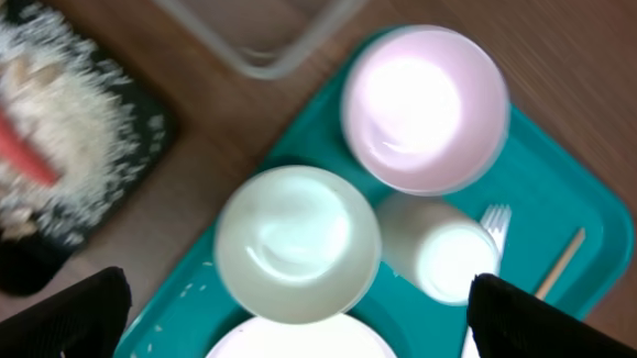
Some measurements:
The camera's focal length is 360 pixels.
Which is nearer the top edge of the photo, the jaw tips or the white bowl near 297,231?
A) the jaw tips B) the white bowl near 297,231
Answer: B
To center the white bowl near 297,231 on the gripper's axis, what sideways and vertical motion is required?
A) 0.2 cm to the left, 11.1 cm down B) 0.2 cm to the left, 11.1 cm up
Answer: A
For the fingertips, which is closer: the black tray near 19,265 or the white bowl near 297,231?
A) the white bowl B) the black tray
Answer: A
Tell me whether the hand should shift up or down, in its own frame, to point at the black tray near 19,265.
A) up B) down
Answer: B
